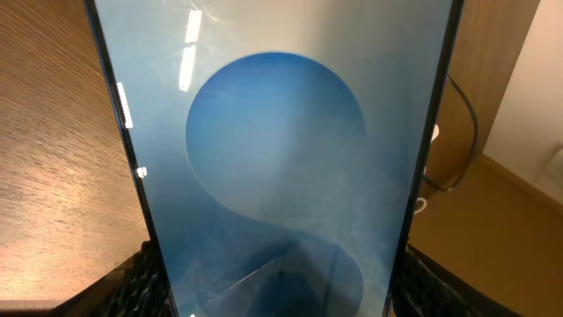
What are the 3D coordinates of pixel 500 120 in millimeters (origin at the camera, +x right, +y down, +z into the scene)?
(528, -94, 682)

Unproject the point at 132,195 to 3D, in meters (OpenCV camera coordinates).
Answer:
(-0.136, 0.033, 0.259)

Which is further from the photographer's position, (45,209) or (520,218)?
(520,218)

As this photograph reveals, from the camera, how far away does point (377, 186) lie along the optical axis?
0.240 feet

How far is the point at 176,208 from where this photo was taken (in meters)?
0.076

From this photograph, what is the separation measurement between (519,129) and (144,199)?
32.50 inches

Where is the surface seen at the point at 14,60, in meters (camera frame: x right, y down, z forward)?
(-0.147, -0.054, 0.156)

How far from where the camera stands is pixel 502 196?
0.787 metres

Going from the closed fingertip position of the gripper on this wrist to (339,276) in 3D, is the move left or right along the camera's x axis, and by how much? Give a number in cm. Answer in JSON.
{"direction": "right", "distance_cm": 1.8}

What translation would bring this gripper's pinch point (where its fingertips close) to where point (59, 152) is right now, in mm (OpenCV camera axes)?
(-157, -38, 105)

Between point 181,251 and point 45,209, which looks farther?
point 45,209

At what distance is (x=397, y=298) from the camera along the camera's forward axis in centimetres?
9.1

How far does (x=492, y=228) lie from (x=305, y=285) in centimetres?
88.4

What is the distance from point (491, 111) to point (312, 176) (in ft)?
2.450

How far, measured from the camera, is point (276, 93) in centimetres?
6.4

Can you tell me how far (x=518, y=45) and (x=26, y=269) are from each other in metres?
0.742

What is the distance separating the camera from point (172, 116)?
0.220ft

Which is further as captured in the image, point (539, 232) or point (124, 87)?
point (539, 232)

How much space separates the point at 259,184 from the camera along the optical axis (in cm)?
7.5

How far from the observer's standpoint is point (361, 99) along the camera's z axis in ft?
0.211

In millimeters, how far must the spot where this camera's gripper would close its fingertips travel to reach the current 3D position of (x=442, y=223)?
876

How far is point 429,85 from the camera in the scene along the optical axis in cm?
6.3

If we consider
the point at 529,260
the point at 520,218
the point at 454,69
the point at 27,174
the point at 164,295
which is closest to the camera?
the point at 164,295

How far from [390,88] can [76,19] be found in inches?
7.08

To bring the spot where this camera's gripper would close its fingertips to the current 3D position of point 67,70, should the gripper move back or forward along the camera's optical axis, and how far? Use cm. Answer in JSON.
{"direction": "forward", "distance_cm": 7.6}

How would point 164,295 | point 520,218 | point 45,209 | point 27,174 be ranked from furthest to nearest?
point 520,218
point 45,209
point 27,174
point 164,295

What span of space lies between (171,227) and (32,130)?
17.2cm
